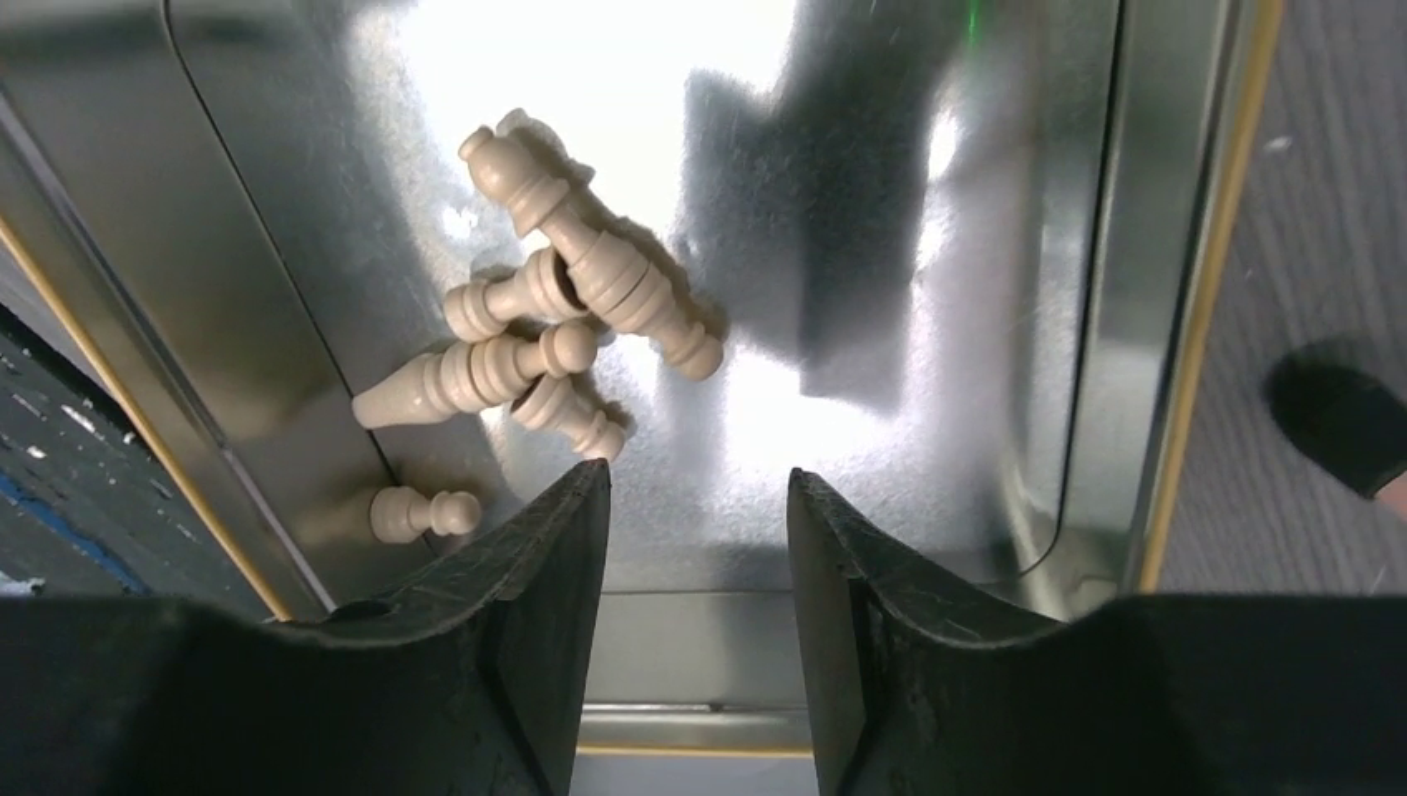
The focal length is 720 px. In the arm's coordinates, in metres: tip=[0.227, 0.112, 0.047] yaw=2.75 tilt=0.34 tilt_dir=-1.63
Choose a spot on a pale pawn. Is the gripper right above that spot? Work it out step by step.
Pale pawn: pixel (467, 380)
Spot straight below the gripper: (712, 391)
Offset right in the image ≈ -0.055 m
Offset up in the image ≈ 0.010 m
Image right, in the arm's axes = (cos(yaw), sin(yaw)) = (cos(2.75), sin(2.75)) = (-0.924, 0.382)
Image up, in the arm's axes = (-sin(yaw), cos(yaw)) = (-0.382, -0.924)
Move = offset right × image right + offset up × image up = -0.055 × (-0.924, 0.382) + 0.010 × (-0.382, -0.924) = (0.047, -0.030) m
New position = tip + move = (0.227, 0.112) + (0.047, -0.030) = (0.274, 0.082) m
Length of the move = √(0.047² + (-0.030)²) = 0.056 m
Lined up (within 0.02 m)? 0.056 ≥ 0.02, so no
